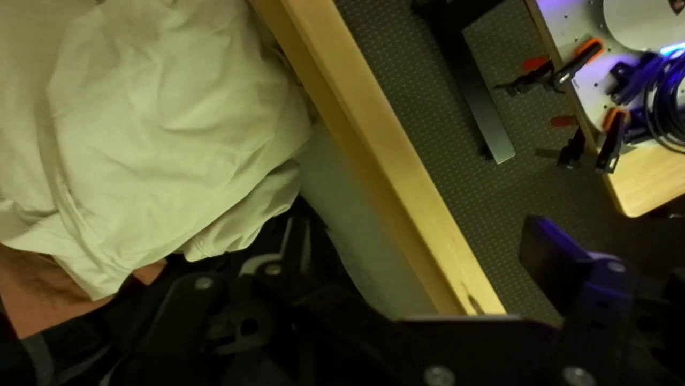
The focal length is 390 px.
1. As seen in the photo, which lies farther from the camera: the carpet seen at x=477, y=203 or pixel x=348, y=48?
The carpet seen at x=477, y=203 is further.
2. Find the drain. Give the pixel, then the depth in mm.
I don't see any drain in this image.
